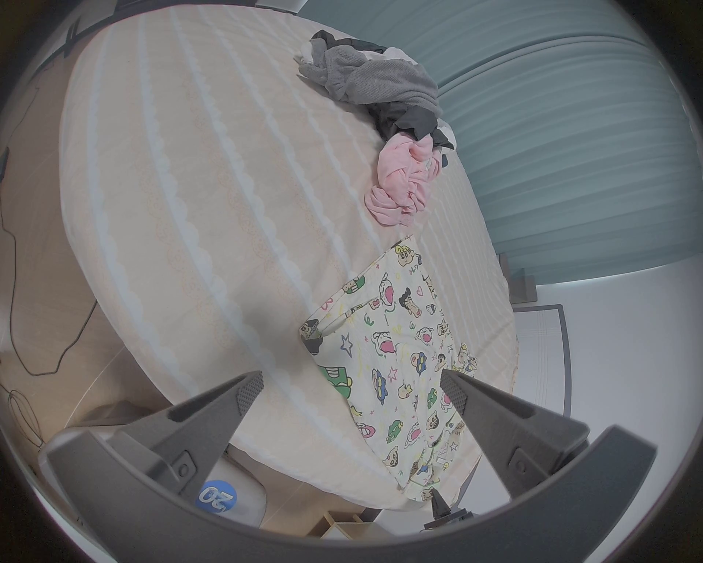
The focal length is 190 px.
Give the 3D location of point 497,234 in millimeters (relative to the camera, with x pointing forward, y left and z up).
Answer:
(1295, -1209, 386)

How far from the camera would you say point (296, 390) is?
190 mm

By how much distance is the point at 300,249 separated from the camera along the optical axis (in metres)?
0.22

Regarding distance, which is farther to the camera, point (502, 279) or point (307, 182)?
point (502, 279)

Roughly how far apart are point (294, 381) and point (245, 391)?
0.13 meters

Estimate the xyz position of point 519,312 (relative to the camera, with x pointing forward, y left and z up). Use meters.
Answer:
(1.177, -1.335, -0.246)

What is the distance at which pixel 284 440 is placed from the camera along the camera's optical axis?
0.559 ft

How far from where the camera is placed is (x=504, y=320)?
2.593ft

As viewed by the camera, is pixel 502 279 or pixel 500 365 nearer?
pixel 500 365

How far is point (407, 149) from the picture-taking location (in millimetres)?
295

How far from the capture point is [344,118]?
0.30 m

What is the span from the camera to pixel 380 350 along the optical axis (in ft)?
0.87

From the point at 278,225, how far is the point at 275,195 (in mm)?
39

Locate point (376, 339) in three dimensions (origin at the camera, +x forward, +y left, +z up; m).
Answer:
(0.265, -0.037, -0.083)

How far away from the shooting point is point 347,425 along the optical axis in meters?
0.22

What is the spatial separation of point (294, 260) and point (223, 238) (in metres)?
0.08

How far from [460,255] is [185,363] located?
70.2cm

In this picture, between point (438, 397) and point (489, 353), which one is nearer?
point (438, 397)

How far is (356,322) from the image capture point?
24.2 cm

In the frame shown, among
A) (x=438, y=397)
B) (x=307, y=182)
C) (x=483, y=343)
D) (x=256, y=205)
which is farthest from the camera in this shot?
(x=483, y=343)

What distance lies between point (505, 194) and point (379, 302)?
58.74 inches

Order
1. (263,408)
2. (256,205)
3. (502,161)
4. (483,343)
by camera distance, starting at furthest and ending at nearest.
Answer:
(502,161) > (483,343) > (256,205) > (263,408)

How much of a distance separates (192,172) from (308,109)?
23.0 centimetres
